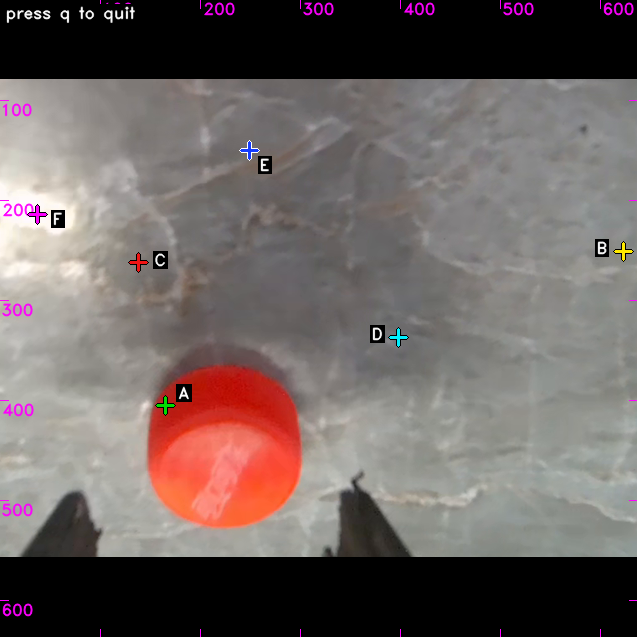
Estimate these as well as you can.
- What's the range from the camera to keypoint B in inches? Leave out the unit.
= 4
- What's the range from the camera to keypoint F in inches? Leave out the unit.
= 3
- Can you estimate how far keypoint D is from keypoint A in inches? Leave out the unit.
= 2
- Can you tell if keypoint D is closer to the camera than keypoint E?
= nope
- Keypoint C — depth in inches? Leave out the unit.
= 4
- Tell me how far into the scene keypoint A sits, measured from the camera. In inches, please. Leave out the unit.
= 4
